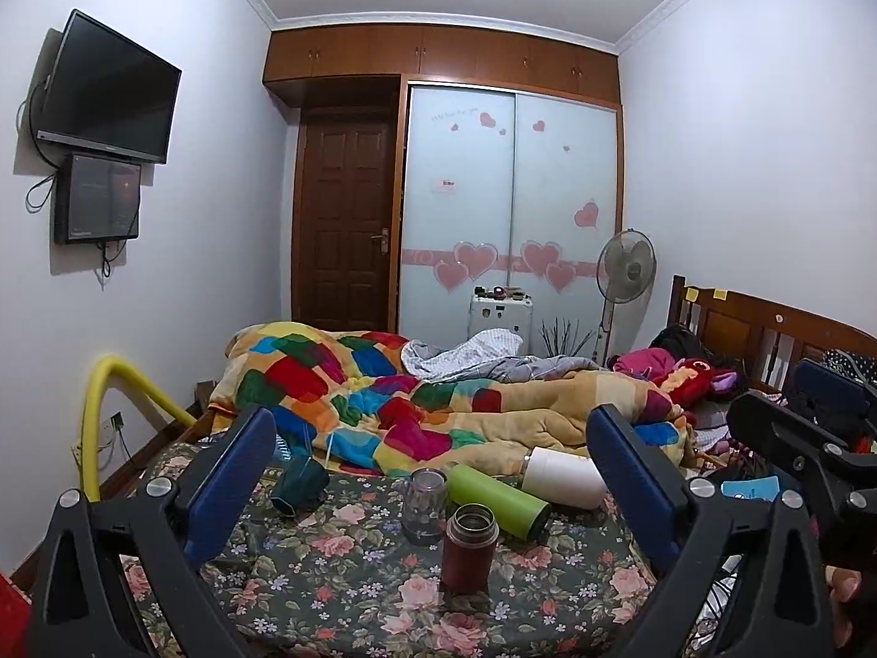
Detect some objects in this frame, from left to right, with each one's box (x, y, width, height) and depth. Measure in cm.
1. colorful patchwork blanket: [211, 322, 482, 153], 108.5 cm
2. wooden door: [264, 29, 52, 53], 212.6 cm
3. dark teal cup: [270, 455, 60, 62], 48.1 cm
4. wooden door: [293, 119, 100, 212], 299.3 cm
5. wooden door: [311, 24, 60, 53], 213.4 cm
6. wooden door: [361, 24, 62, 50], 214.3 cm
7. white sliding door wardrobe: [397, 84, 221, 271], 236.1 cm
8. clear glass cup: [402, 468, 47, 77], 45.9 cm
9. wooden door: [420, 25, 59, 53], 215.3 cm
10. red thermos bottle: [441, 503, 58, 91], 33.8 cm
11. green cylindrical bottle: [447, 464, 104, 77], 43.9 cm
12. wooden door: [475, 30, 53, 53], 216.4 cm
13. white cylindrical bottle: [521, 447, 86, 62], 49.0 cm
14. wooden door: [527, 37, 51, 56], 217.4 cm
15. wooden door: [576, 47, 44, 56], 218.1 cm
16. electric fan: [593, 229, 63, 133], 189.4 cm

